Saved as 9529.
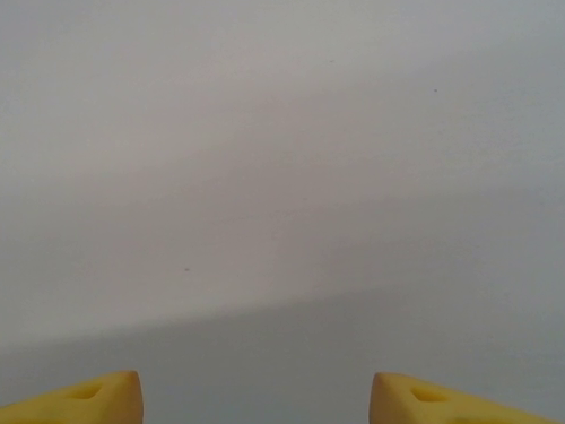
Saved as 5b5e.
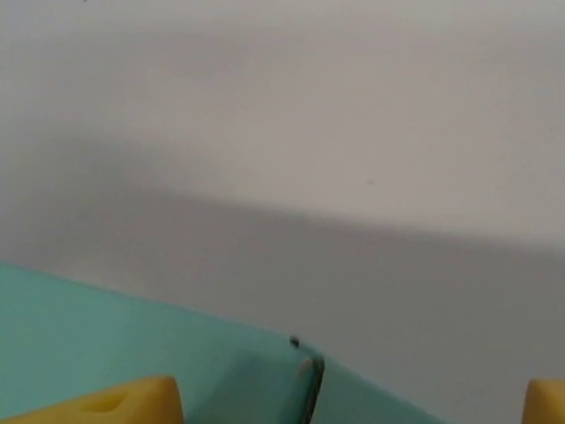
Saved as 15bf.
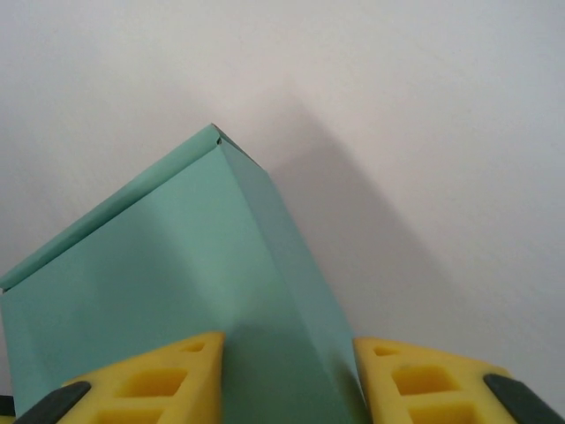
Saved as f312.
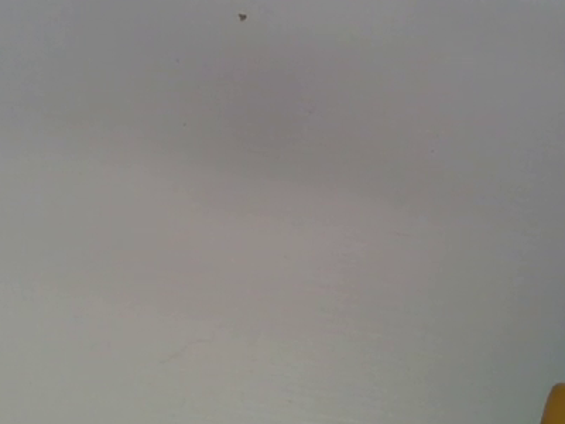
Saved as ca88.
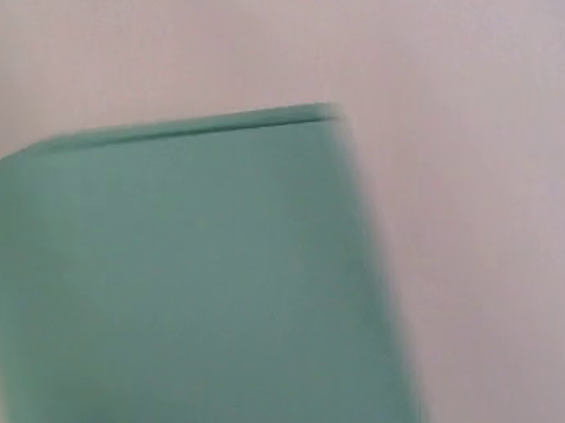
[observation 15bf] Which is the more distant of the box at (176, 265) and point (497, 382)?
the box at (176, 265)

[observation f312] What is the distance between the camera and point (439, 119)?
about 289 millimeters

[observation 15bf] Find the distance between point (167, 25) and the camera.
about 181 millimeters

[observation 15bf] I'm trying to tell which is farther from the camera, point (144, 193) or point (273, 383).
point (144, 193)

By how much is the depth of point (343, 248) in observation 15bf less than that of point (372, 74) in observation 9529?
130 millimeters

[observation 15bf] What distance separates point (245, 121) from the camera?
about 154 millimeters

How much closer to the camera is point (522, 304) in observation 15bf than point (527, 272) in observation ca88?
199 millimeters

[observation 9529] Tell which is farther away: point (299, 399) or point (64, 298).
point (64, 298)

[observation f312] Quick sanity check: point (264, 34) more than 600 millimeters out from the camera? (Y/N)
N

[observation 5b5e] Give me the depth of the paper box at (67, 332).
about 128 millimeters

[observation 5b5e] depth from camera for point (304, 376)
about 93 millimeters

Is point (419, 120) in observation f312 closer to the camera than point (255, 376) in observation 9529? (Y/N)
N

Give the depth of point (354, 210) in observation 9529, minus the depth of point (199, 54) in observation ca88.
-41 millimeters

